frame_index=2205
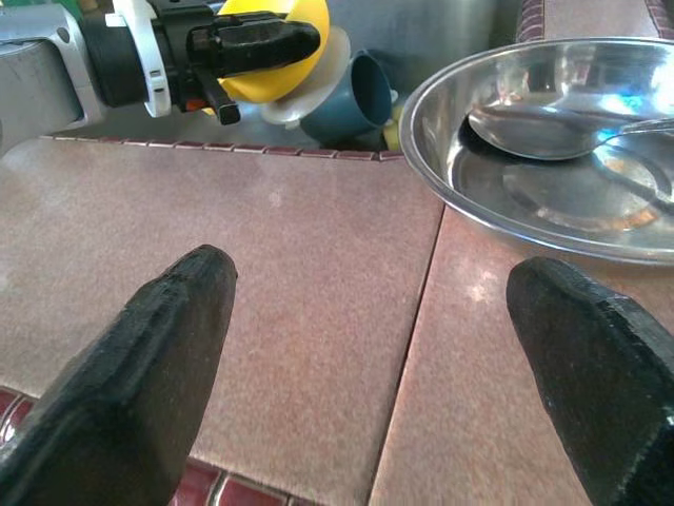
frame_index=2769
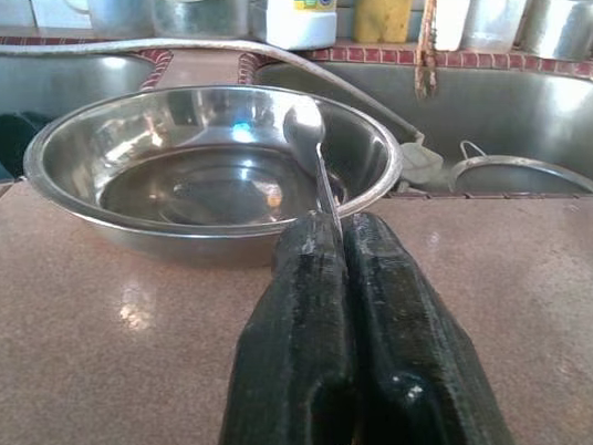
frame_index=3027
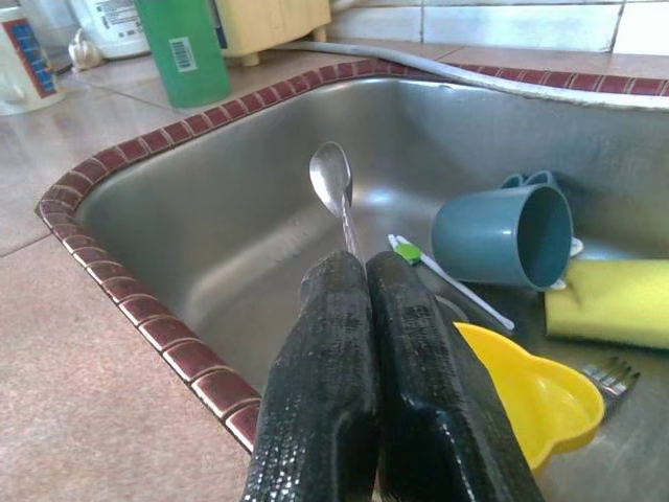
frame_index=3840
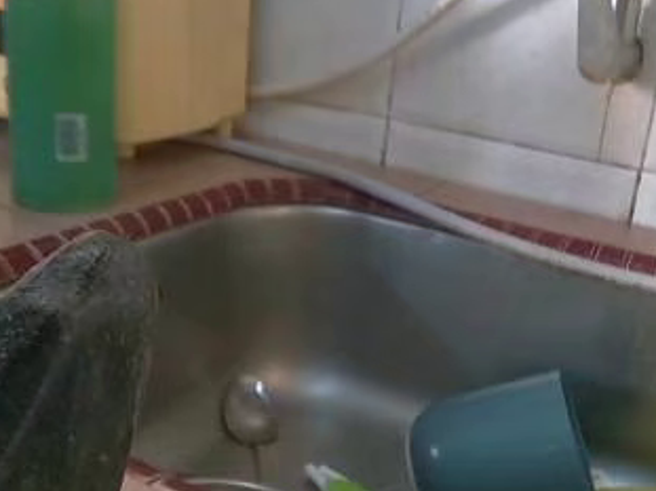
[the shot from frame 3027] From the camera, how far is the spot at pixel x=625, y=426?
10.1 inches
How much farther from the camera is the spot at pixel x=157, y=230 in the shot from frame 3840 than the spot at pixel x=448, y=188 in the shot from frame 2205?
14.3 inches
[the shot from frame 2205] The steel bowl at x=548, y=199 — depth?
6.9 inches
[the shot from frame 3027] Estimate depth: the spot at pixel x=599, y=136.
12.1 inches
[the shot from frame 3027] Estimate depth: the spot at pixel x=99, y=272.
7.6 inches
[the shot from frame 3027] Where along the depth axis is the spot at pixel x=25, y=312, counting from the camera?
6.9 inches
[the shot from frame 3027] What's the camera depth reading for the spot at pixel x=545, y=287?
12.4 inches
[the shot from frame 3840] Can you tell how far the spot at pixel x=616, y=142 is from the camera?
22.3 inches
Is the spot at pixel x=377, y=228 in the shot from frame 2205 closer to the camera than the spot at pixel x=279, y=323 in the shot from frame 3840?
yep
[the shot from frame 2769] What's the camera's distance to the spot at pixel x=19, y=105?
18.9 inches
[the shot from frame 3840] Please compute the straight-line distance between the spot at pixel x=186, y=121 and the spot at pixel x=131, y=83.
2.7 inches
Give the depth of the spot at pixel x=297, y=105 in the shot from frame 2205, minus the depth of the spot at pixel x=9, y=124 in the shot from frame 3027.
-4.8 inches
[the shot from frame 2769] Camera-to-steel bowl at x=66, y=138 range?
7.5 inches
